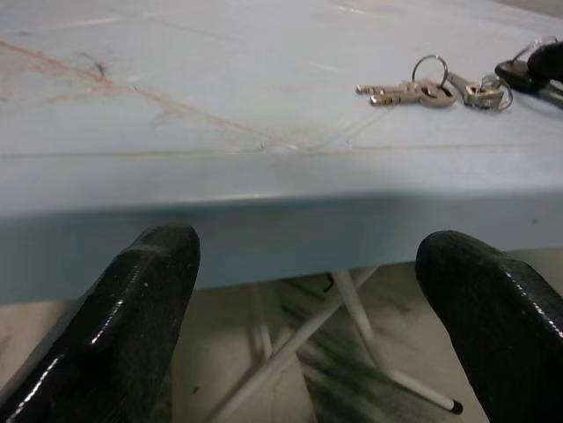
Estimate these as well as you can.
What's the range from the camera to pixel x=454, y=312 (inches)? Looks like 3 inches.
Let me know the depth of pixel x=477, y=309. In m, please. I'd estimate 0.07 metres.
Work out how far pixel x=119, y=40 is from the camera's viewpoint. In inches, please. Close to 9 inches.
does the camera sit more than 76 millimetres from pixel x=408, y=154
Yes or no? yes
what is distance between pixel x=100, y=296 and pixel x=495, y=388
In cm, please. 8 centimetres or so.
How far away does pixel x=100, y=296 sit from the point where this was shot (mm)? Close to 63 millimetres.
